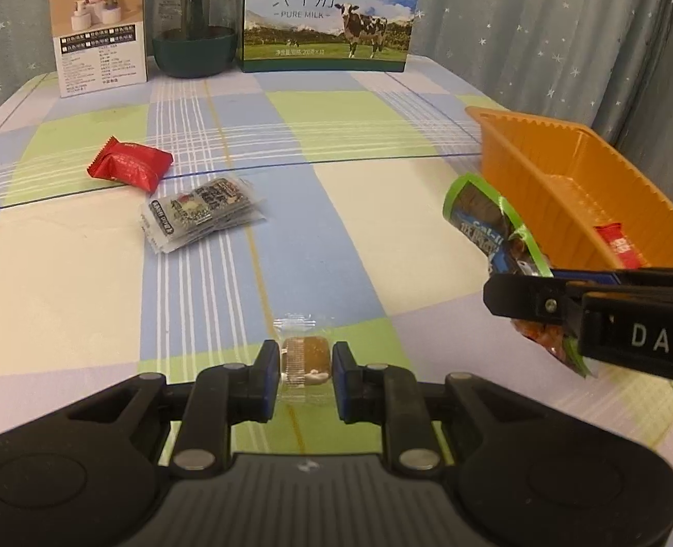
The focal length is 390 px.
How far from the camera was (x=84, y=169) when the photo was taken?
293 mm

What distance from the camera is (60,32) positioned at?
1.096ft

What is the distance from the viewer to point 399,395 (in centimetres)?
8.8

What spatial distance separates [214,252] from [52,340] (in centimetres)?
12.3

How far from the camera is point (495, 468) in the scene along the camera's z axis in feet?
0.187

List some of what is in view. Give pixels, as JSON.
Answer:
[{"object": "small clear-wrapped candy", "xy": [304, 361]}]

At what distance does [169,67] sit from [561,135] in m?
0.522

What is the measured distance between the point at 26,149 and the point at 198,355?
340mm

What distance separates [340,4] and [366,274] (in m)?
0.445

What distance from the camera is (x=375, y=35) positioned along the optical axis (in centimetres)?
52.0

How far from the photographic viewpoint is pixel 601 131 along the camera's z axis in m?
1.096

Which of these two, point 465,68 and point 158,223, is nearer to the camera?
point 158,223

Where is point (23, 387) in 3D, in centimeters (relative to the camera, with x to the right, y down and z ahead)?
(-17.4, 6.8, 15.7)

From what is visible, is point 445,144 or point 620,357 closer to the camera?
point 620,357

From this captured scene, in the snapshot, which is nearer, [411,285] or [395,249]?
[411,285]

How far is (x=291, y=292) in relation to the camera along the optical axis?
0.782ft

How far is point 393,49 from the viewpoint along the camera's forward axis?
0.547 metres

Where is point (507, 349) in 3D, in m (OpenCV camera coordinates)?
(0.111, 0.050, 0.229)
